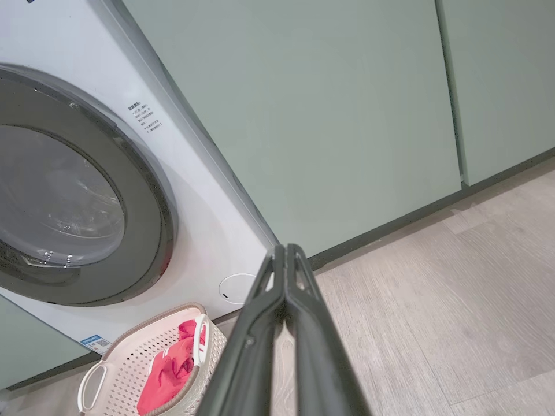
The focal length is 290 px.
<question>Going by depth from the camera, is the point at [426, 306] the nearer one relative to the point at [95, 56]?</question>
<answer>no</answer>
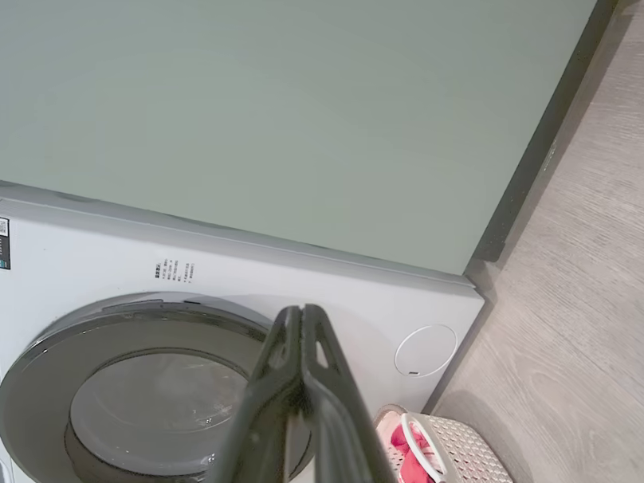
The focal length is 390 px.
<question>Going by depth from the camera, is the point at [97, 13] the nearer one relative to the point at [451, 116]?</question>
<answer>yes</answer>
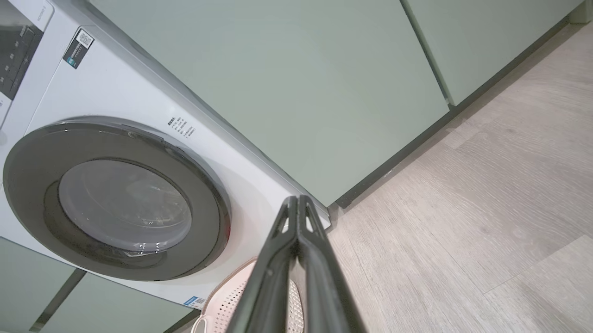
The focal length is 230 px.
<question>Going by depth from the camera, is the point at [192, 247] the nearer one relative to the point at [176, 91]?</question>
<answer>no</answer>
